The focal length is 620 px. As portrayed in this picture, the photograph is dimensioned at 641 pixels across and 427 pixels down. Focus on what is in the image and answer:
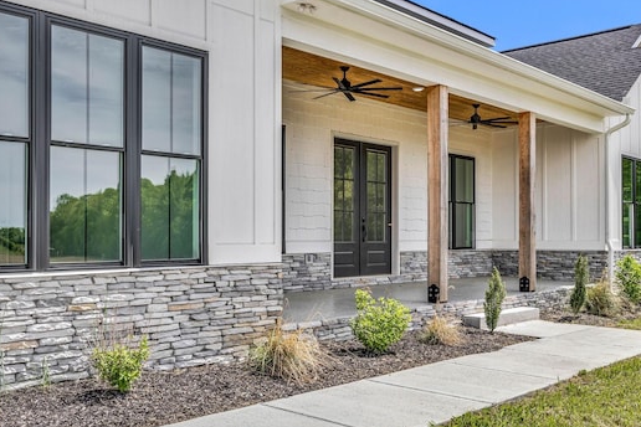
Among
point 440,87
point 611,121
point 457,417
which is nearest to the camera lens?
point 457,417

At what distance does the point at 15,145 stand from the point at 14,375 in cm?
167

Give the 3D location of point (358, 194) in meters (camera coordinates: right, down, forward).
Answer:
(0.65, -0.33, 10.80)

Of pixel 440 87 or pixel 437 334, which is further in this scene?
pixel 440 87

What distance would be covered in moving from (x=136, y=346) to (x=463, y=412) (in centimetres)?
267

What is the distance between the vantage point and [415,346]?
22.9 feet

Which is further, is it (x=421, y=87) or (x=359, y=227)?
(x=359, y=227)

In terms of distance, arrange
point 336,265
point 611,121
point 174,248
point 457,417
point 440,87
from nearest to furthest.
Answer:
1. point 457,417
2. point 174,248
3. point 440,87
4. point 336,265
5. point 611,121

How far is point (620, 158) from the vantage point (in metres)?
13.3

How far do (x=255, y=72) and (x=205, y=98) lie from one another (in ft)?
2.31

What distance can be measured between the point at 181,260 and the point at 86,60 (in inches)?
73.4

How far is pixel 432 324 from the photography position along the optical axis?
724 cm

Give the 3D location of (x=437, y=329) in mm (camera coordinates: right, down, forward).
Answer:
(1355, 1344, 7172)

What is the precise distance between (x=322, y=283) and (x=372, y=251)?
1519 millimetres

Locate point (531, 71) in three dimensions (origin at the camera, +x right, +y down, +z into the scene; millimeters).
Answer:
(3259, -2199, 9791)

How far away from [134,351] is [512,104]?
7.61 metres

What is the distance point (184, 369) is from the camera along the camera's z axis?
213 inches

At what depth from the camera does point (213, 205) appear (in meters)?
5.76

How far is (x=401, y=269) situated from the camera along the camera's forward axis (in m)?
11.4

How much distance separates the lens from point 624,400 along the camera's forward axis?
493 centimetres

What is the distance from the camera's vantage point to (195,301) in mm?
5568

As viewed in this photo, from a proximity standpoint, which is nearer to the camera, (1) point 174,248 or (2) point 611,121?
(1) point 174,248

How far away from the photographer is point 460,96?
9.30 metres
